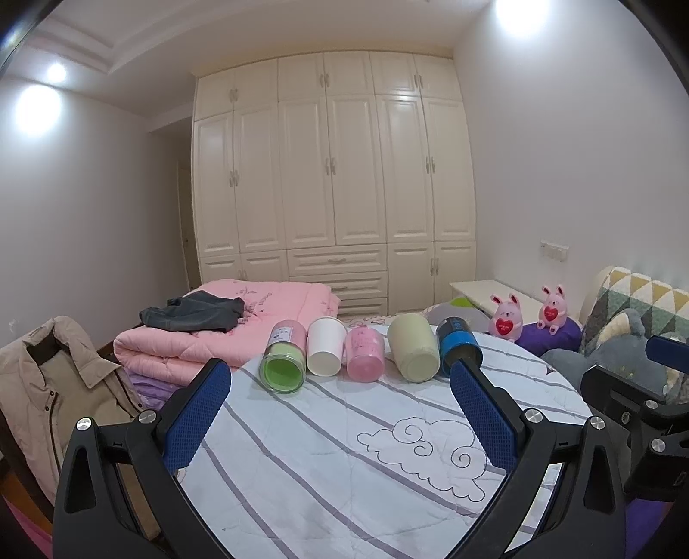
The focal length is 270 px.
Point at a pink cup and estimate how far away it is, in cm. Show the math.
Location: (364, 344)
Opposite edges: (346, 353), (383, 353)
Span in the image = 383 - 346 = 37 px
True span ≈ 5.5 cm
Depth = focal length * true span / span in the image = 270 * 5.5 / 37 = 40.1 cm
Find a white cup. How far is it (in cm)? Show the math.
Location: (326, 330)
Opposite edges: (307, 343), (343, 349)
Span in the image = sqrt((343 - 307)^2 + (349 - 343)^2) = 36 px
True span ≈ 5.6 cm
Depth = focal length * true span / span in the image = 270 * 5.6 / 36 = 42.0 cm
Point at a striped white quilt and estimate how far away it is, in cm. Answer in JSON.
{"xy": [343, 468], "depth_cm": 22.2}
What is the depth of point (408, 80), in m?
1.705
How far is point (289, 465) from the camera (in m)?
0.227
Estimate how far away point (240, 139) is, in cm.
185.1
